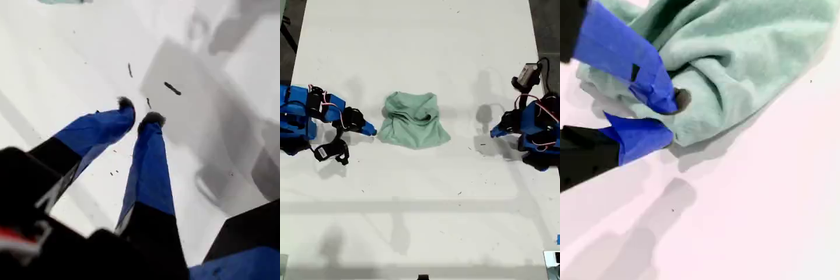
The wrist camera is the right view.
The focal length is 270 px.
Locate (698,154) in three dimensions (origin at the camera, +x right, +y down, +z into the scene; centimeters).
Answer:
(-0.1, 0.7, 13.8)

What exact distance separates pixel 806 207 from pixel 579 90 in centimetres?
17.3

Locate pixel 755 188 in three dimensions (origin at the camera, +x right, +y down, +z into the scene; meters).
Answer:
(0.024, 0.021, 0.119)

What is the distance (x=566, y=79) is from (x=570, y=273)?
0.157m

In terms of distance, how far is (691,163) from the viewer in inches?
5.32

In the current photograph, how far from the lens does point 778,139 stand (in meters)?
0.133

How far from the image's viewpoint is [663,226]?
0.386 feet

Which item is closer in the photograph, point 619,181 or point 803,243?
point 803,243

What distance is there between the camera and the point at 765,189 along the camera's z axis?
0.387ft

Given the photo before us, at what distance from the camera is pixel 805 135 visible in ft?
0.430

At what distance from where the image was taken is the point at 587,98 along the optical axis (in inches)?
7.49

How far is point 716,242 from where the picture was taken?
0.108m

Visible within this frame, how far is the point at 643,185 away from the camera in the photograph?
13.3 centimetres

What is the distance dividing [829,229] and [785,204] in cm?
1.8

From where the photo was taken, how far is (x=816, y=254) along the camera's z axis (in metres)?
0.098

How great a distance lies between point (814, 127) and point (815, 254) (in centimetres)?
6.0

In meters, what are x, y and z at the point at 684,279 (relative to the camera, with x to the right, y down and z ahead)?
(-0.006, 0.054, 0.102)

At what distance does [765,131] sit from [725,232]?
0.055 meters

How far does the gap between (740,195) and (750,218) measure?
0.036 feet
